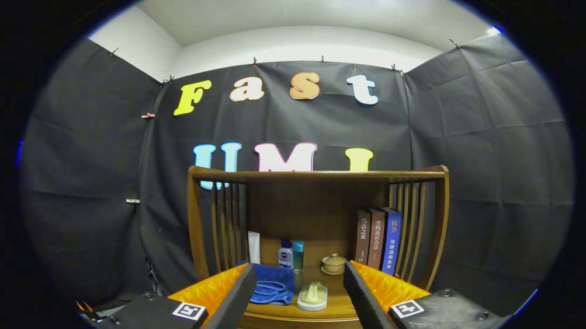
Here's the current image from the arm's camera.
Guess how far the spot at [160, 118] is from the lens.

1.162 metres

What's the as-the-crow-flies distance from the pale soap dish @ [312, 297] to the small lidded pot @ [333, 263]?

0.205 metres

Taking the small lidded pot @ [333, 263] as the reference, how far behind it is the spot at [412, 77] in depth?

0.541 metres

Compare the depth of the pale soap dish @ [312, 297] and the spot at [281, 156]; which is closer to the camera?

The pale soap dish @ [312, 297]

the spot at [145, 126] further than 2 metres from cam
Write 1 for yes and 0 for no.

0

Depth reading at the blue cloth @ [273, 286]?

0.395 metres

